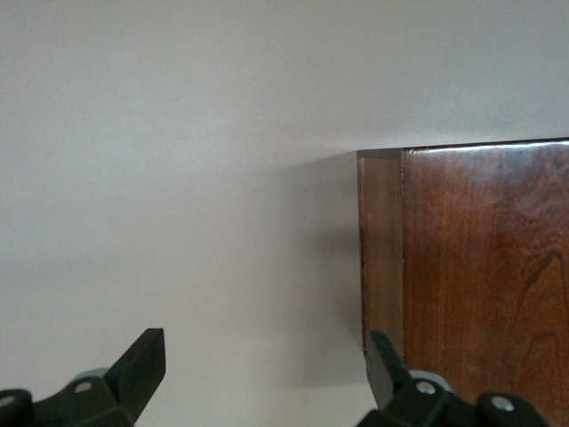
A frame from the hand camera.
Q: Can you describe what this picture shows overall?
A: A glossy, reddish-brown wooden piece with a visible grain stands at the right, casting a soft shadow on a plain pale background. Two black gripper fingers with metal screws poke in from the bottom edge. The rest of the view is empty.
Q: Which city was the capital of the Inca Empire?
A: Cusco, in present-day Peru, was the capital of the Inca Empire.
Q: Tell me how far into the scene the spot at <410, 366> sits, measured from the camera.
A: It's roughly 0.375m from the lens.
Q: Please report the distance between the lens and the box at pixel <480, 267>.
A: 0.355m, roughly.
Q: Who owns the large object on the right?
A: The photo can't tell me that.
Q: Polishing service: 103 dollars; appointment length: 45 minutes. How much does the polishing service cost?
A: 103 dollars
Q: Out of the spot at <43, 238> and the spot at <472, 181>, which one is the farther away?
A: I'd go with the spot at <43, 238>.
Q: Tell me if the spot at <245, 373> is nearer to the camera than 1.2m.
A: yes
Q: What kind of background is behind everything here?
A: It is a plain, pale grey or off-white surface that looks like a wall.
